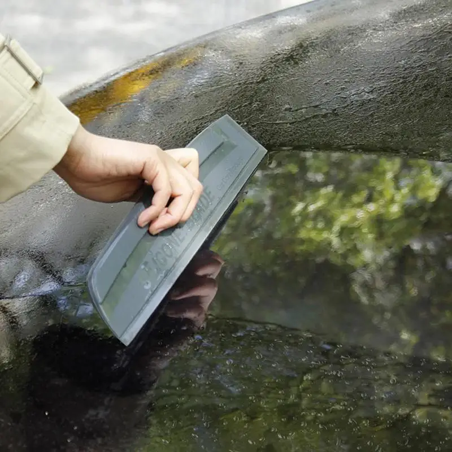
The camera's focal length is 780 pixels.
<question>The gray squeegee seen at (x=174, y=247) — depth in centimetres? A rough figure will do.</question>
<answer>The scene depth at the gray squeegee seen at (x=174, y=247) is 86 cm.</answer>
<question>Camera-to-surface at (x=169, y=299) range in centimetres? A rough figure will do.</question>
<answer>The surface at (x=169, y=299) has a depth from the camera of 84 cm.</answer>
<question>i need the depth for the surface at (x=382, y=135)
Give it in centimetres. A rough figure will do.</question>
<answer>The scene depth at the surface at (x=382, y=135) is 104 cm.</answer>
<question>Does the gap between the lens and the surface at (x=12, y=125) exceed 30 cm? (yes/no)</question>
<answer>Yes.</answer>
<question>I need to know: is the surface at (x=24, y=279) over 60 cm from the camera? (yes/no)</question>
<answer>Yes.</answer>
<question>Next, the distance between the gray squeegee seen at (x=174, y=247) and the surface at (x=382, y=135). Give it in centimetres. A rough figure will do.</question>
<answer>The 3D distance between the gray squeegee seen at (x=174, y=247) and the surface at (x=382, y=135) comes to 35 cm.</answer>
